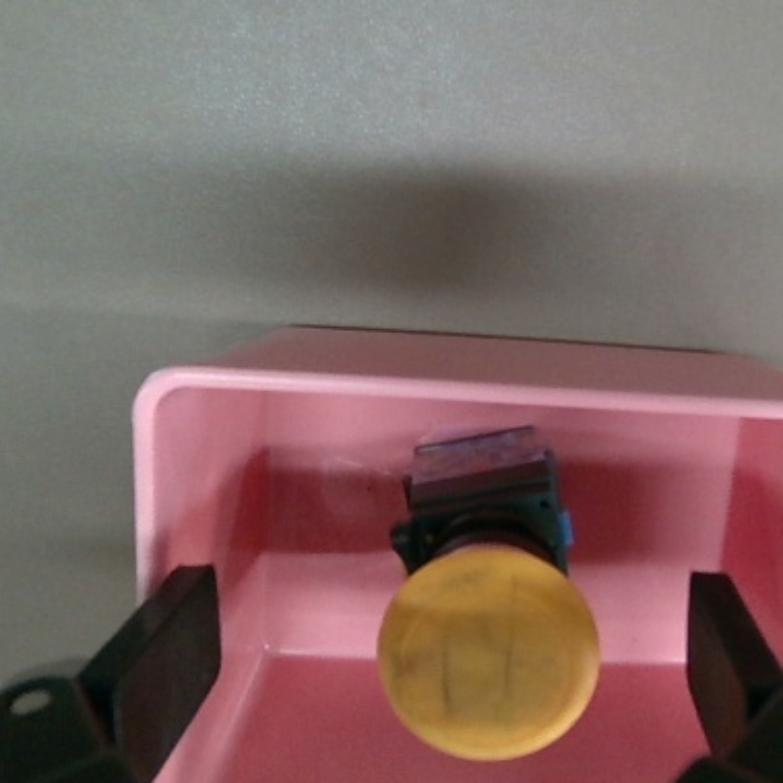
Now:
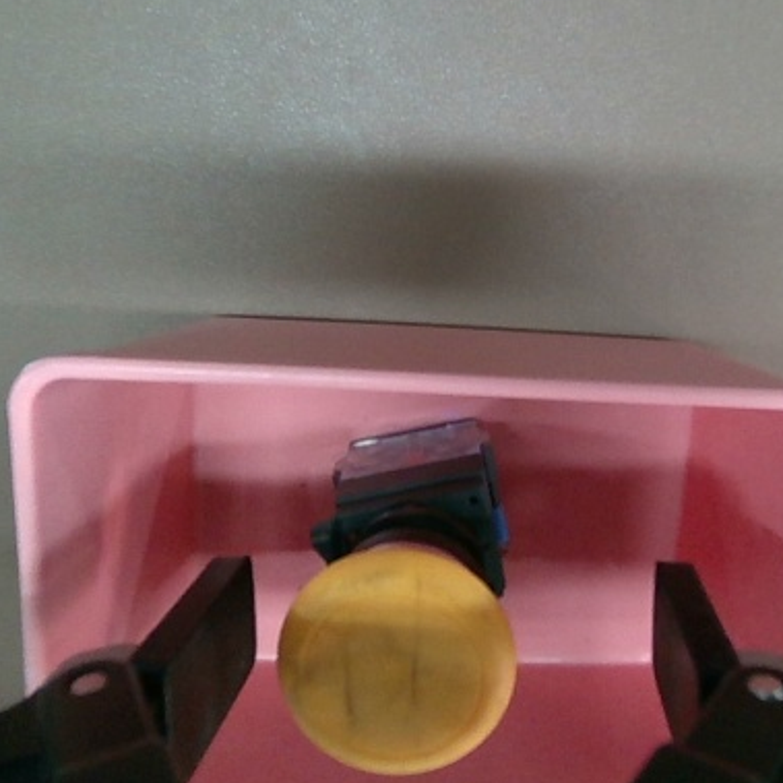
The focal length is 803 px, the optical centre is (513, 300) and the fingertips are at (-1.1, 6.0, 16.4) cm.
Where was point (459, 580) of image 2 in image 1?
[549, 579]
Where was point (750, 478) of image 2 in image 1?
out of view
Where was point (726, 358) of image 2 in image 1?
[778, 372]
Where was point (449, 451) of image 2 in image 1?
[514, 457]
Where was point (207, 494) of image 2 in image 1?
[279, 495]
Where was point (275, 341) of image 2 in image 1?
[348, 353]
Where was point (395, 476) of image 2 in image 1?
[467, 480]
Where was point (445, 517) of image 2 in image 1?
[520, 520]
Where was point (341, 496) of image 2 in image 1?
[416, 499]
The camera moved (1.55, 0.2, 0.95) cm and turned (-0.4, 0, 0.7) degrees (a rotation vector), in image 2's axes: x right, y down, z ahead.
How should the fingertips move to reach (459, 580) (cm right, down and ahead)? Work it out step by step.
Match in image 1: (549, 579)
Lens distortion: small
Corrected for the turn = (549, 579) rotated by (0.4, 0, -0.7) degrees = (552, 572)
Parallax in x = 552 - 459 = 93 px
Pixels from centre = 552 - 513 = 39 px
Depth = (focal length · move right - pixels from centre · move ahead) / parallax = (803 · 1.55 - 39 · 0.95) / 93 = (1244.65 - 37.05) / 93 = 1207.6 / 93 = 13.0 cm
Right of the camera = (x - centre x) · depth / focal length = (459 - 513) · 13.0 / 803 = -0.9 cm
Down from the camera = (y - centre y) · depth / focal length = (580 - 300) · 13.0 / 803 = 4.5 cm
Offset = (right, down, depth) - fingertips = (-0.9, 4.5, 13.0) - (-1.1, 6.0, 16.4) = (0.2, -1.5, -3.4) cm
Is that point where the fingertips would close? no
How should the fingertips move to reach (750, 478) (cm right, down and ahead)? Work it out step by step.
Match in image 1: out of view, so can't triangulate
Depth by eye ≈ 18.0 cm
Right of the camera = (x - centre x) · depth / focal length = (750 - 513) · 18.0 / 803 = 5.3 cm
Down from the camera = (y - centre y) · depth / focal length = (478 - 300) · 18.0 / 803 = 4.0 cm
Offset = (right, down, depth) - fingertips = (5.3, 4.0, 18.0) - (-1.1, 6.0, 16.4) = (6.4, -2.0, 1.6) cm
Is that point where the fingertips would close? no
